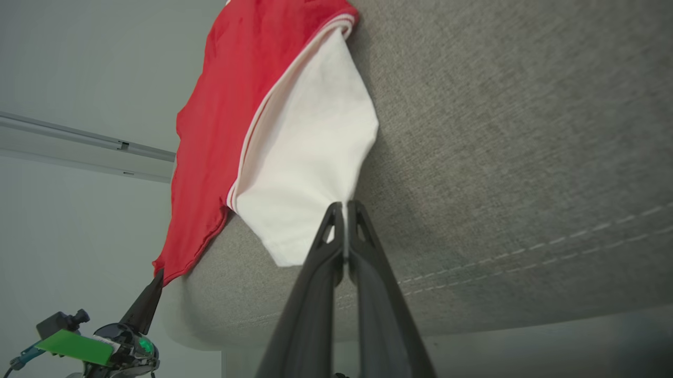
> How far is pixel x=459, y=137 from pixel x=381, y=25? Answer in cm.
6.6 centimeters
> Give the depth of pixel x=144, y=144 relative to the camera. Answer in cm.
89.1 centimeters
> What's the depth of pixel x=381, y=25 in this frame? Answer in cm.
11.8 centimeters
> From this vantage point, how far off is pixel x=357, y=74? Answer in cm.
11.9 centimeters
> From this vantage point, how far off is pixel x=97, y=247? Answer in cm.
70.6 centimeters
